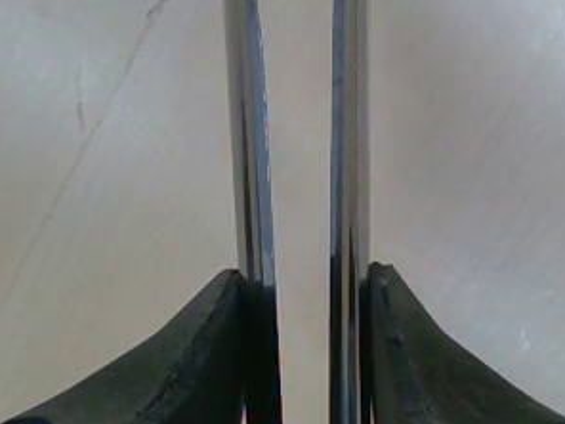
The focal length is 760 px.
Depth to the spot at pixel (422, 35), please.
About 21.1 centimetres from the camera.
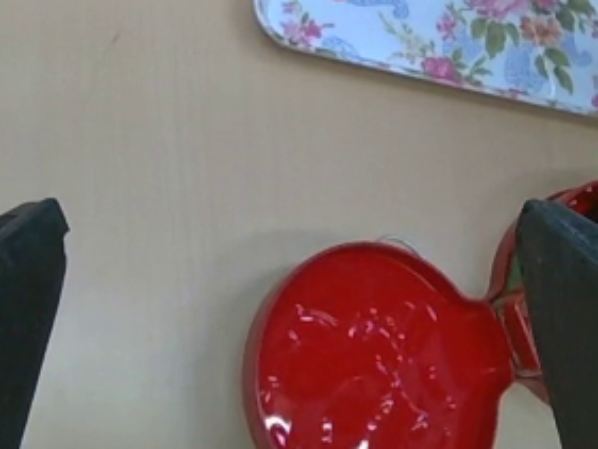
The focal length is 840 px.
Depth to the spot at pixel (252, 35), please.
About 39.2 centimetres from the camera.
